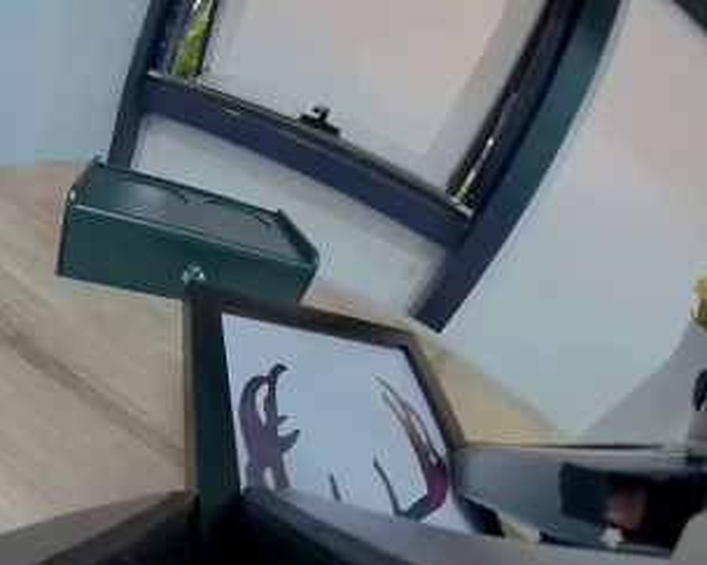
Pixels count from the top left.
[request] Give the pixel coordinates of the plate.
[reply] not in view
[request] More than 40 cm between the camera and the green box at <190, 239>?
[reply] no
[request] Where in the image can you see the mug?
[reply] mug not found
